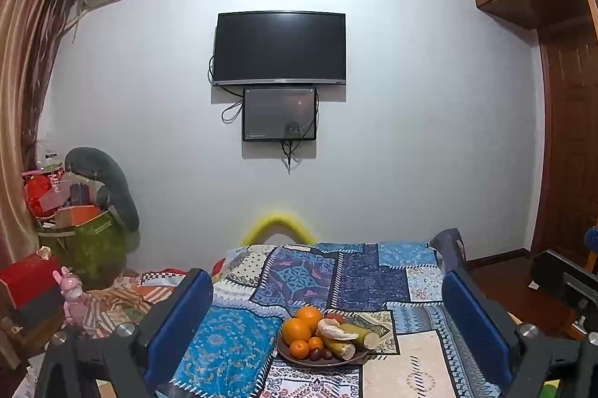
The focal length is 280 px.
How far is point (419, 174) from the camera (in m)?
1.695
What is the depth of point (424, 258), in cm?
83.3
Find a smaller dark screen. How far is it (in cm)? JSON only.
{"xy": [279, 115], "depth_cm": 141.0}
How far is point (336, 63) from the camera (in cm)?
142.3
